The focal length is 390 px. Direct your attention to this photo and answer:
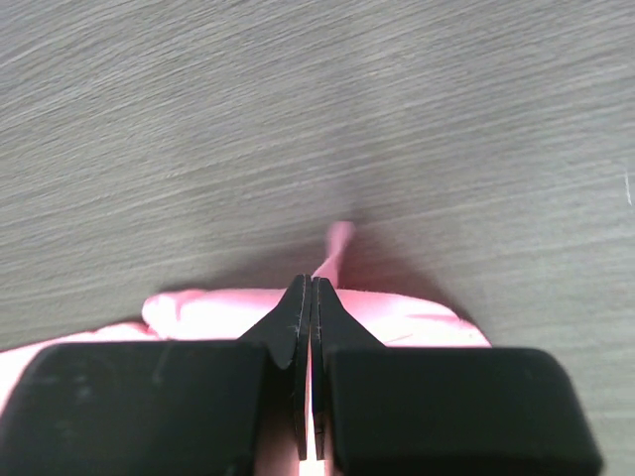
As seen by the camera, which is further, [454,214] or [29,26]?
[29,26]

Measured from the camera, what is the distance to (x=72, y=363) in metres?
0.034

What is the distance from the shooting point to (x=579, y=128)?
18.7cm

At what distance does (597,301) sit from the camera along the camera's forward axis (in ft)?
0.652

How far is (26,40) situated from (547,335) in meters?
0.374

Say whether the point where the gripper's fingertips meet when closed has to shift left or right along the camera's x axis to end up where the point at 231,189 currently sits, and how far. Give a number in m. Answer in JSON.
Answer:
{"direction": "left", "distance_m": 0.051}

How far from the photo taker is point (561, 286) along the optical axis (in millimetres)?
202

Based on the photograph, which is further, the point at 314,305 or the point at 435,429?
the point at 314,305

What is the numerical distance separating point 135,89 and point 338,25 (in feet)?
0.441

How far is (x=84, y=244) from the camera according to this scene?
280mm

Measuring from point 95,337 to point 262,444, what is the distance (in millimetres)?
298

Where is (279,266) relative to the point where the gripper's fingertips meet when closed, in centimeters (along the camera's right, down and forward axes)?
(-2.2, 0.0, 9.2)

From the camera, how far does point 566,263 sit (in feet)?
0.654

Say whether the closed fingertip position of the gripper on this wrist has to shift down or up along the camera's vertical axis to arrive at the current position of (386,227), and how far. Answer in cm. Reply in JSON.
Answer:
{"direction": "up", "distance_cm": 2.4}

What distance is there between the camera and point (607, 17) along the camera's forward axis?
176mm

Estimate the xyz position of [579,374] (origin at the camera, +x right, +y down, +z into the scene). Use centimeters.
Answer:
(14.1, 7.4, 20.7)

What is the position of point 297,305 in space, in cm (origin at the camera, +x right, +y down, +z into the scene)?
(-0.6, 1.9, 10.8)

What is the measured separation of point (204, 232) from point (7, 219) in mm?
171

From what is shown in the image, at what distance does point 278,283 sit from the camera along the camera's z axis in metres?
0.244

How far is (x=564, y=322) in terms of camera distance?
20.5 cm

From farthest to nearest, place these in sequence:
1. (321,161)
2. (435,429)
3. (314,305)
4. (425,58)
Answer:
(321,161) → (425,58) → (314,305) → (435,429)

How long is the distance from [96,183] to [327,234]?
167mm

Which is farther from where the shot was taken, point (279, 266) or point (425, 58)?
point (279, 266)

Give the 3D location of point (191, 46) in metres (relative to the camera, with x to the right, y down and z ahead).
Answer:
(-0.076, -0.114, 0.230)

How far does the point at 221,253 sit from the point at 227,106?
0.299 feet

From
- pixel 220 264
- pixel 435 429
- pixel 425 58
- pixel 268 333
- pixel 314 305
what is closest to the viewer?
pixel 435 429

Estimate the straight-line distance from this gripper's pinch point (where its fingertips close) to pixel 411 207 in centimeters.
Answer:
9.1
